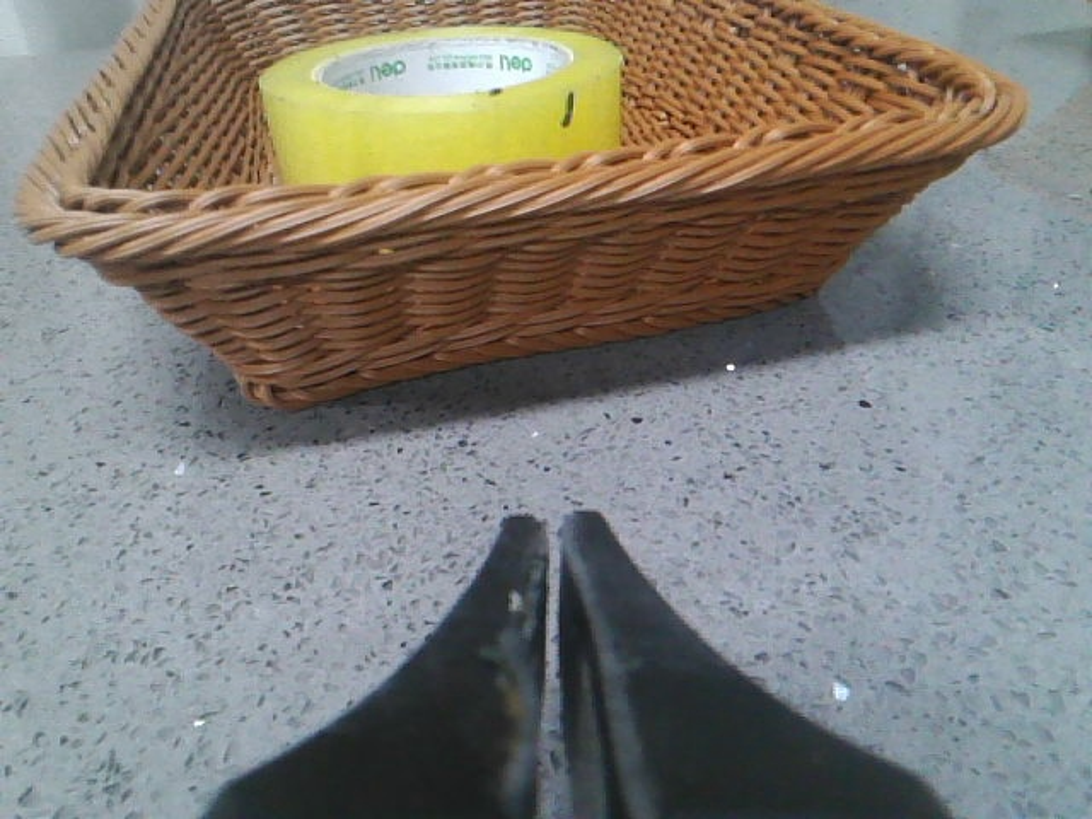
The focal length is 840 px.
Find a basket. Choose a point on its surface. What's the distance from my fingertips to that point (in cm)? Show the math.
Where the fingertips would meet: at (544, 614), depth ≈ 11.6 cm
Basket: at (512, 239), depth ≈ 18.9 cm
Forward = object depth - fingertip depth = 18.9 - 11.6 = 7.3 cm
Right of the fingertips ≈ -0.7 cm
Down from the fingertips ≈ -6.4 cm
Total distance = √(forward² + right² + down²) = √(7.3² + (-0.7)² + (-6.4)²) = 9.7 cm
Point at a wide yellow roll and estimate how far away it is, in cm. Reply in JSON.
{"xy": [441, 108], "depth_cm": 22.3}
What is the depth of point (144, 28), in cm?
31.1
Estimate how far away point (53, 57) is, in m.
0.546
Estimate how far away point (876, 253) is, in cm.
28.6
